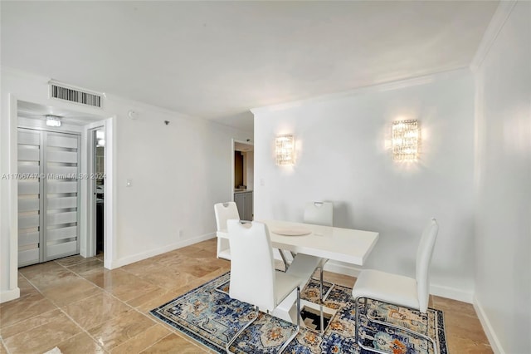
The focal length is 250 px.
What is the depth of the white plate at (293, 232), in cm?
241.2
